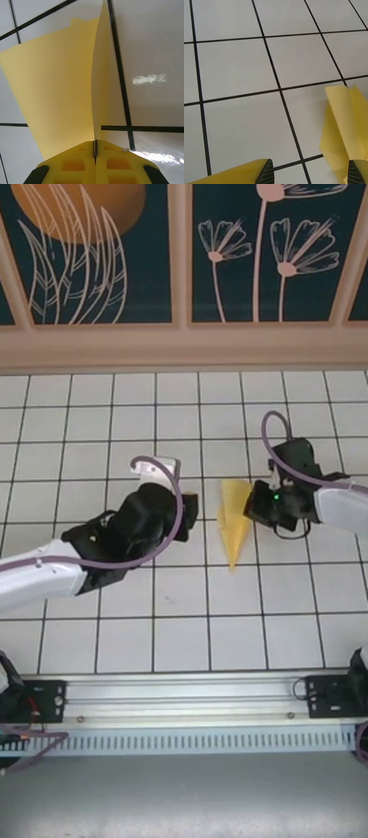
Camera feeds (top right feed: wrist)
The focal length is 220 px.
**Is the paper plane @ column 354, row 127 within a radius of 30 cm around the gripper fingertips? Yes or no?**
yes

